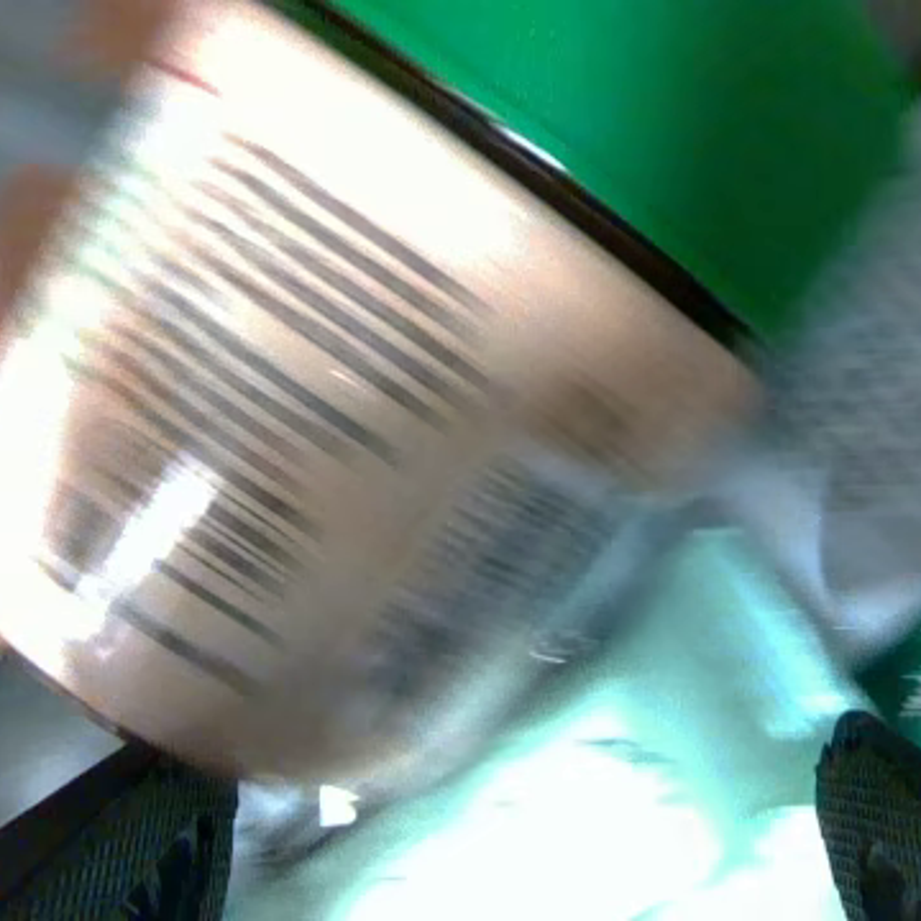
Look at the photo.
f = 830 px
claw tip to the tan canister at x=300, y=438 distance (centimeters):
5
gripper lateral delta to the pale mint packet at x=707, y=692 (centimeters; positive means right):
2
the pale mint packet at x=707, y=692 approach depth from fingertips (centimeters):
1
